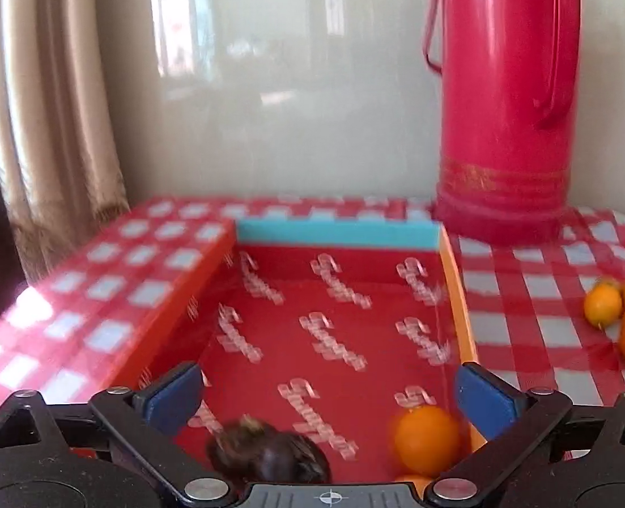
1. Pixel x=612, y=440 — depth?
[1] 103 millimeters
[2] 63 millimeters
2
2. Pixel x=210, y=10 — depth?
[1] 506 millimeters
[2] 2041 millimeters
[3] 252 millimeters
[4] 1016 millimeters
1
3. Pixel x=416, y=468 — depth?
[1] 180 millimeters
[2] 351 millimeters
1
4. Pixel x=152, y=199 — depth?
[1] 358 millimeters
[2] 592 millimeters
2
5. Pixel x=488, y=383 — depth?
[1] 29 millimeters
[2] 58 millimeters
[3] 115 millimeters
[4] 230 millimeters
3
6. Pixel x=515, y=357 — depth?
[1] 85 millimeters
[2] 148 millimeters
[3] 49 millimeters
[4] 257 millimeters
4
